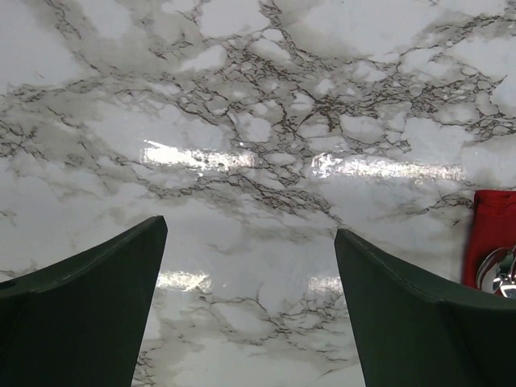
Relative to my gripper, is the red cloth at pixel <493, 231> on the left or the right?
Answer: right
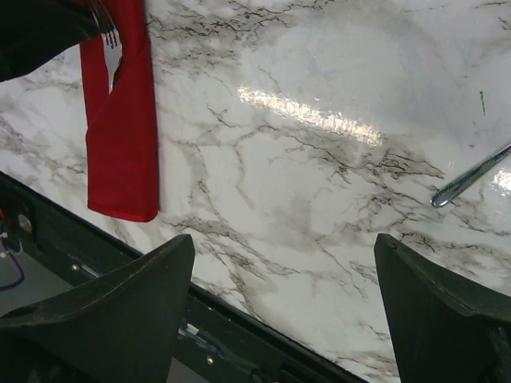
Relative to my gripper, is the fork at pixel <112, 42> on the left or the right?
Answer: left
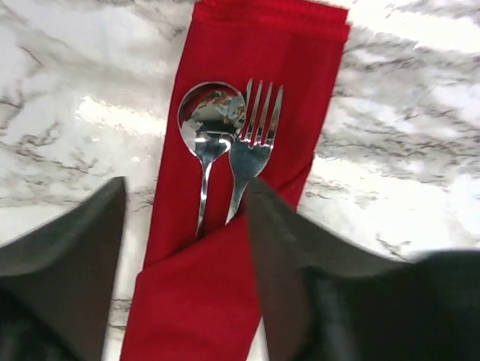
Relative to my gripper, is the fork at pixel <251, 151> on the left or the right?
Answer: right
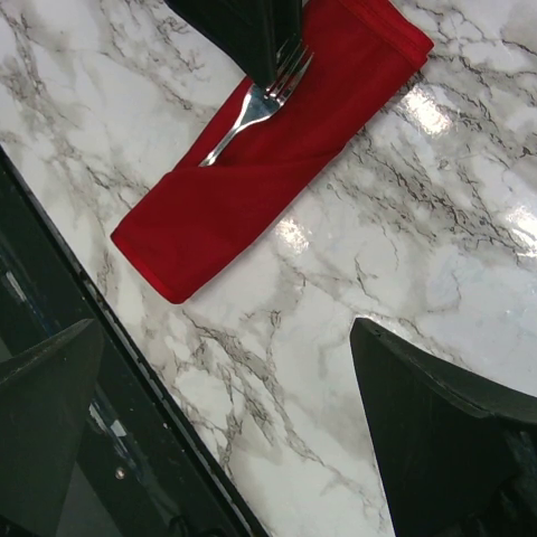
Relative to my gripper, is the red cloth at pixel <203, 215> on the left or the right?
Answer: left
